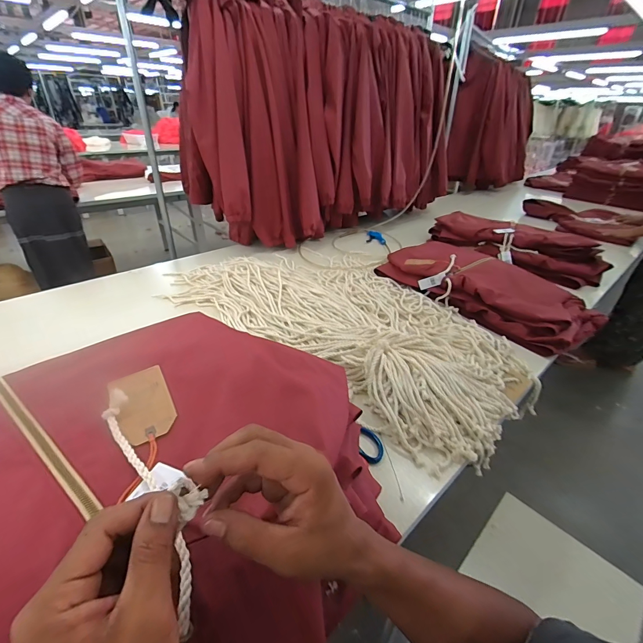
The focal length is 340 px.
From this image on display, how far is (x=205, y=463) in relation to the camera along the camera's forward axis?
221 mm

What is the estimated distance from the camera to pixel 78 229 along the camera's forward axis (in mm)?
1898

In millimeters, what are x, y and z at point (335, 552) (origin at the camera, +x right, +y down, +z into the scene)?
(9, 156, 228)

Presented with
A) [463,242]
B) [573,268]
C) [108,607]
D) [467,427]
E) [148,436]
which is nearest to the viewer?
[108,607]

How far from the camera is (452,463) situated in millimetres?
590

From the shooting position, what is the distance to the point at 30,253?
6.031ft

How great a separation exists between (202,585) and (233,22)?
1.44m

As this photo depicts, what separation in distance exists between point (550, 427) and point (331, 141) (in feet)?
4.81

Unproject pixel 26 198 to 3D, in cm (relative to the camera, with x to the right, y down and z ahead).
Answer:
(-147.9, -61.8, 169.6)

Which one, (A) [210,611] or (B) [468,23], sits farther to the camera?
(B) [468,23]

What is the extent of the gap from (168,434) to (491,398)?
61.0 cm

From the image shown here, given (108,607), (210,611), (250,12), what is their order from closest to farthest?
(108,607) → (210,611) → (250,12)

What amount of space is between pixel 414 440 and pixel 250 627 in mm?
426

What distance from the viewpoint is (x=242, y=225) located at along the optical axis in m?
1.41

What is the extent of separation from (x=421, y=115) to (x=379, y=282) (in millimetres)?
1015

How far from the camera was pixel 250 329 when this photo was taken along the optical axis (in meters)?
0.89

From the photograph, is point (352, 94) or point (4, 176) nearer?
point (352, 94)

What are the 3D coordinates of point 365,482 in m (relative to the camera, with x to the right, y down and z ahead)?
(0.061, 0.223, 0.468)

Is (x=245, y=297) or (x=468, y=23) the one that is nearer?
(x=245, y=297)

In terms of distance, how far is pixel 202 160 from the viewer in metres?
1.20

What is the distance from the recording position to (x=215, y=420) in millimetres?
367

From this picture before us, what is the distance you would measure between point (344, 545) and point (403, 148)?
170.9 cm

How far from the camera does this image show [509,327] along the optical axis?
36.34 inches
